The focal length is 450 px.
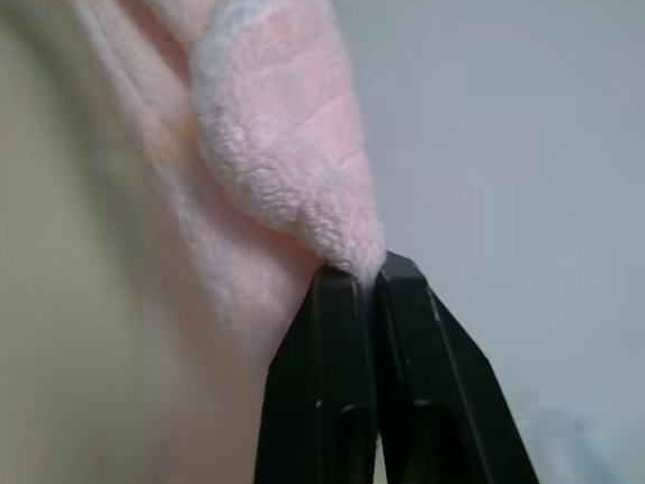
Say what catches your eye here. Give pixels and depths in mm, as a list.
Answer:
- towel [290,160]: 79 mm

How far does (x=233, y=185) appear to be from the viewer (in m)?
0.08

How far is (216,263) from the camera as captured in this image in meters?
0.09

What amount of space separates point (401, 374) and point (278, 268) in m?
0.03

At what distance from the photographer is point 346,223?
0.252ft

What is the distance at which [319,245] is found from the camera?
7.8cm

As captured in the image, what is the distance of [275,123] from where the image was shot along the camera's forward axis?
0.263ft

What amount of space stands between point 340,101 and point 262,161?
0.084ft

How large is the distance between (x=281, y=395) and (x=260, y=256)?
32 millimetres

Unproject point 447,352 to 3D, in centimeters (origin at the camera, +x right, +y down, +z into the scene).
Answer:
(1.8, 1.6, 6.6)

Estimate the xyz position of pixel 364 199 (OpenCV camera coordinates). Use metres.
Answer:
(0.007, -0.008, 0.080)

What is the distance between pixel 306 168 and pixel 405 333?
0.108ft

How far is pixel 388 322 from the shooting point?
0.07m

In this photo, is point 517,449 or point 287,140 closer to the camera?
point 517,449

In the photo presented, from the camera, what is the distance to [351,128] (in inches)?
3.65

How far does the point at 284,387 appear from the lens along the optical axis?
64 millimetres
